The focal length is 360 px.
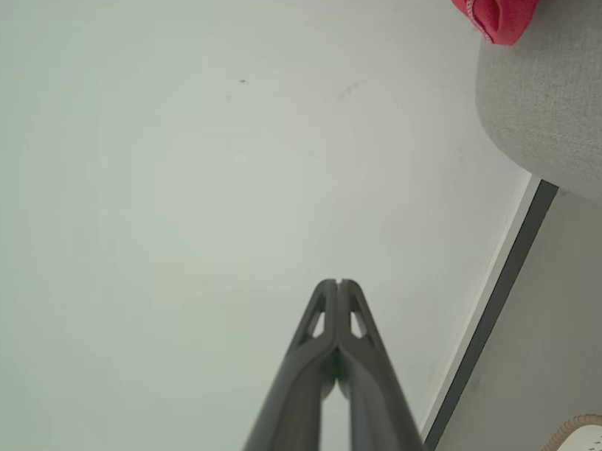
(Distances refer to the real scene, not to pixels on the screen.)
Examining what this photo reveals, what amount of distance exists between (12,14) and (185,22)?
9.87 inches

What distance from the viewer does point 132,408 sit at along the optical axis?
0.83 meters

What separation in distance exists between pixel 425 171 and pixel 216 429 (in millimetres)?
770

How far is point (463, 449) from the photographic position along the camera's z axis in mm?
765

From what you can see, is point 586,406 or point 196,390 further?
point 196,390

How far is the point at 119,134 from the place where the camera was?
0.63m

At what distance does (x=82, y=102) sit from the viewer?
2.033 feet

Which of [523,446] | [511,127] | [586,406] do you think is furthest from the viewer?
[523,446]

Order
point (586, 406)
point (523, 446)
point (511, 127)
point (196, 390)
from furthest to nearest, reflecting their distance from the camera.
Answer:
1. point (196, 390)
2. point (523, 446)
3. point (586, 406)
4. point (511, 127)

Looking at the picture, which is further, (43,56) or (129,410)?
(129,410)

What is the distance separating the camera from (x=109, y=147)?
0.64 m

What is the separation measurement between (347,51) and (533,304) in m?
0.58

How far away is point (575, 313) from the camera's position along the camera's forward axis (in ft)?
1.82

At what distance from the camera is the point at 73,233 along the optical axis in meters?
0.69

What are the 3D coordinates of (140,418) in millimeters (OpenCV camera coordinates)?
(-385, 461, 842)

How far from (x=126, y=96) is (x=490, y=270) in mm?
732

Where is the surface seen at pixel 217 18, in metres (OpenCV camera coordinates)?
(-0.122, -0.304, 0.576)

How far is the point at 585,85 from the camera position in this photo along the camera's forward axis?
0.21m

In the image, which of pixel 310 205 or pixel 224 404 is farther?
pixel 224 404

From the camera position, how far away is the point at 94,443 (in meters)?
0.87

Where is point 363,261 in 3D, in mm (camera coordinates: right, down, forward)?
(121, 72, 697)

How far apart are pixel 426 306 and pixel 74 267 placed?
0.70m

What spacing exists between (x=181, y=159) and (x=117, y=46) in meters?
0.18
